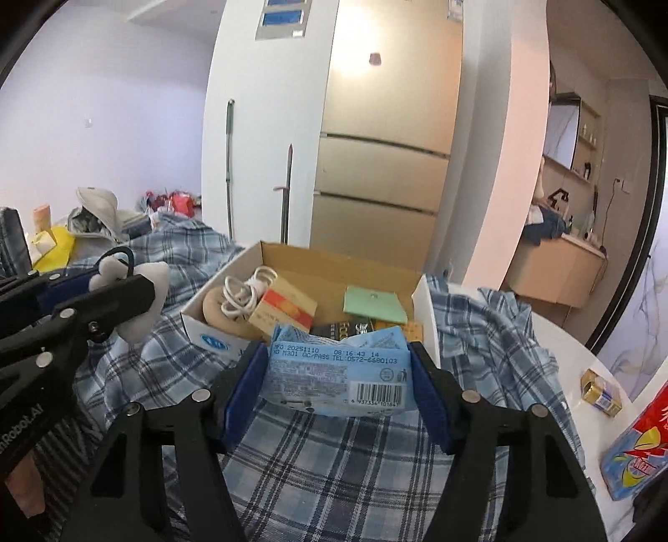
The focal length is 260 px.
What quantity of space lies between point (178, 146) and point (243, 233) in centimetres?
198.1

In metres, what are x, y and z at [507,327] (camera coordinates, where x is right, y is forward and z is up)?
(0.203, 0.244, -0.057)

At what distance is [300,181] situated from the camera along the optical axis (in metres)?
1.483

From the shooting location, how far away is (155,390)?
0.544 feet

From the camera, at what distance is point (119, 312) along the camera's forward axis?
8.1cm

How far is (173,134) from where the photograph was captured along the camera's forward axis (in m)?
2.287

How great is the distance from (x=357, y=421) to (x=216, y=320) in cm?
15.4

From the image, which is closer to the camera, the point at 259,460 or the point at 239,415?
the point at 239,415

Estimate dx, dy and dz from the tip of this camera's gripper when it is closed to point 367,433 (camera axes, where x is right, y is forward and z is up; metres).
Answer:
(0.026, 0.047, -0.088)

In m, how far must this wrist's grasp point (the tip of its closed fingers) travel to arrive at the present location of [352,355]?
0.025

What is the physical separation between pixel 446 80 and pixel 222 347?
3.604 ft

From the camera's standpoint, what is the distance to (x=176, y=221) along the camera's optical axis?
40.9cm

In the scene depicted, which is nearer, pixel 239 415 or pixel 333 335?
pixel 239 415

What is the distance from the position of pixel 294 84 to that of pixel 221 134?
1.883 ft

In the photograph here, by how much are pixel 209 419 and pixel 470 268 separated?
129.1 cm

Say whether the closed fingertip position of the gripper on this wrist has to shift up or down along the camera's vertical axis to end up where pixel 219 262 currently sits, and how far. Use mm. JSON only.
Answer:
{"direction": "up", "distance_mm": 62}

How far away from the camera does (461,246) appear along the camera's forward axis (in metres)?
1.239

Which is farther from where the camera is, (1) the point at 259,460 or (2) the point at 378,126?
(2) the point at 378,126

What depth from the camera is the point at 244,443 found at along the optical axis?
6.06 inches

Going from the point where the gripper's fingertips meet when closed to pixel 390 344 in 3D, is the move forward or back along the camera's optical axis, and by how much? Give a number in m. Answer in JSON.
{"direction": "back", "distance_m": 0.018}

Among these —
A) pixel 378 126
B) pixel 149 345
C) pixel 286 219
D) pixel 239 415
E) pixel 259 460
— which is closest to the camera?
pixel 239 415

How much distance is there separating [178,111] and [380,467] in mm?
3520

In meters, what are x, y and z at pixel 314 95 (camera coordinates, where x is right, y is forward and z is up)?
(-0.107, 1.208, 1.061)

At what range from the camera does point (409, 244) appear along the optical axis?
1042mm

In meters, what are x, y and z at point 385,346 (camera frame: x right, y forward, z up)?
(0.023, 0.110, -0.030)

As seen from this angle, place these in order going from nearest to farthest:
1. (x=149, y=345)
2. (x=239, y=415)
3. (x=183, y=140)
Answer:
(x=239, y=415)
(x=149, y=345)
(x=183, y=140)

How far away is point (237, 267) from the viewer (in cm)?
30.9
